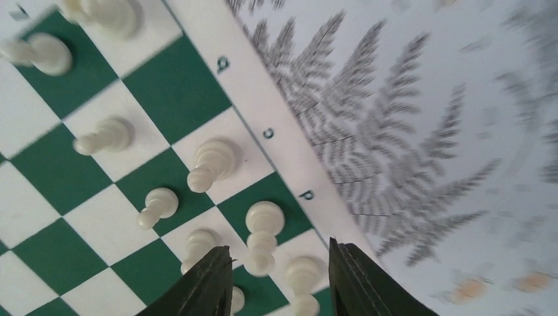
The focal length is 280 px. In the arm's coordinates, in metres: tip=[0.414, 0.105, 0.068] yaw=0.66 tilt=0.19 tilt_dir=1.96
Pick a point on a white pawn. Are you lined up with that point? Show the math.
White pawn: pixel (43, 52)
Where the gripper would land: (282, 201)
Gap right in the picture: about -0.098 m
Gap up in the picture: about 0.073 m
Picture right, in the arm's axes = (cos(yaw), sin(yaw)) = (cos(0.66), sin(0.66)) = (0.790, 0.613)
Picture up, in the arm's axes = (-sin(yaw), cos(yaw)) = (-0.613, 0.790)
Move = gap right * picture right + gap up * picture up = -0.098 * (0.790, 0.613) + 0.073 * (-0.613, 0.790) = (-0.122, -0.002) m
Goal = tip + move = (0.414, 0.105) + (-0.122, -0.002) = (0.292, 0.103) m
Length of the move = sqrt((-0.122)^2 + (-0.002)^2) = 0.122 m
Lined up (within 0.02 m)? 0.122 >= 0.02, so no
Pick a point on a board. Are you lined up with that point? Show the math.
Board: pixel (179, 80)
Where the gripper would land: (282, 201)
Gap right in the picture: about -0.045 m
Gap up in the picture: about 0.061 m
Picture right, in the arm's axes = (cos(yaw), sin(yaw)) = (cos(0.66), sin(0.66)) = (0.790, 0.613)
Picture up, in the arm's axes = (-sin(yaw), cos(yaw)) = (-0.613, 0.790)
Move = gap right * picture right + gap up * picture up = -0.045 * (0.790, 0.613) + 0.061 * (-0.613, 0.790) = (-0.073, 0.021) m
Goal = tip + move = (0.414, 0.105) + (-0.073, 0.021) = (0.341, 0.126) m
Length of the move = sqrt((-0.073)^2 + 0.021^2) = 0.076 m
Lined up (within 0.02 m)? 0.076 >= 0.02, so no
